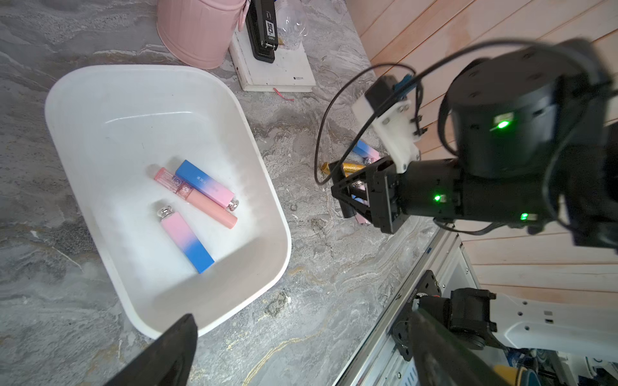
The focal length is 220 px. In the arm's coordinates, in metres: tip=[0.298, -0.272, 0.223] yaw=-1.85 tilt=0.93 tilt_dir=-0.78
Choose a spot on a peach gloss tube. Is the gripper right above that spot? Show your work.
Peach gloss tube: pixel (166, 179)
Where the gripper would land: (213, 289)
Error right in the image ~ -0.065 m
Error up in the image ~ 0.114 m
Image right, in the arm's axes = (cos(yaw), sin(yaw)) = (cos(-1.85), sin(-1.85)) = (-0.276, -0.961)
Image up, in the arm's axes = (-sin(yaw), cos(yaw)) = (0.961, -0.276)
Move = error right * image right + error up * image up = -0.065 * (-0.276, -0.961) + 0.114 * (0.961, -0.276) = (0.127, 0.031) m
Target = tip + move = (0.298, -0.272) + (0.127, 0.031) = (0.425, -0.241) m
Length of the move = sqrt(0.127**2 + 0.031**2) = 0.131 m
Lined up (within 0.02 m)? 0.131 >= 0.02, so no
